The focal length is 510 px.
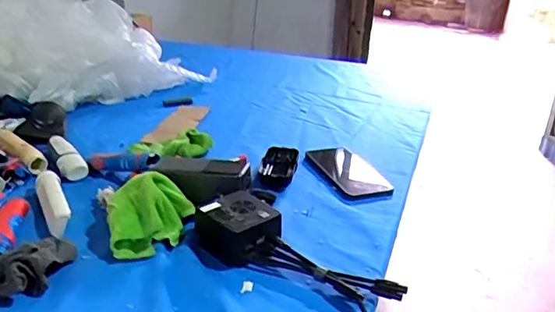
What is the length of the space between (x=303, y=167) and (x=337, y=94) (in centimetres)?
41.2

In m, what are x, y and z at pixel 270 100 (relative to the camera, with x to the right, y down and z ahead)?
(-0.016, -0.123, 1.130)

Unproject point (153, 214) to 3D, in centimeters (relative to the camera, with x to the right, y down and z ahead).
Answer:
(-14.0, 6.7, 58.4)

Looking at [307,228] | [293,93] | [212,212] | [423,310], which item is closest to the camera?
[212,212]

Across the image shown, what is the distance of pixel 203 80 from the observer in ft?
3.824

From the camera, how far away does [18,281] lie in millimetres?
494

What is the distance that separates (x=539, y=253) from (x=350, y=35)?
4.326 feet

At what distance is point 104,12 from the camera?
44.53 inches

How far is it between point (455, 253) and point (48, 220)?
135.8 centimetres

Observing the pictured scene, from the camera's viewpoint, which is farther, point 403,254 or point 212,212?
point 403,254

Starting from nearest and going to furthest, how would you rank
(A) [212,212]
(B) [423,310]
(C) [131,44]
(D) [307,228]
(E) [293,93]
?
(A) [212,212], (D) [307,228], (C) [131,44], (E) [293,93], (B) [423,310]

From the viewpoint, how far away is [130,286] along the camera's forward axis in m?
0.528

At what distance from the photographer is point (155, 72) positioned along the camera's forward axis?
1.077 m

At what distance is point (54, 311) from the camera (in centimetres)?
49.0

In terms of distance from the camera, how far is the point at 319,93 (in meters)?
1.170

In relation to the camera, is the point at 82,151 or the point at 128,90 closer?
the point at 82,151

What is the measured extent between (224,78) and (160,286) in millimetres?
768

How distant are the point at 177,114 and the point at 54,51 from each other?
27.1 centimetres

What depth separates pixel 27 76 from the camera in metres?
1.010

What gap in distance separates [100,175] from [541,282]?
4.678 feet

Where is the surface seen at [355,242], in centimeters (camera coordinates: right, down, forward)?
(9.5, 10.6, 63.1)

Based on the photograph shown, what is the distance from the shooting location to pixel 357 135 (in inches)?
37.65

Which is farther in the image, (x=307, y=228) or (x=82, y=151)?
(x=82, y=151)
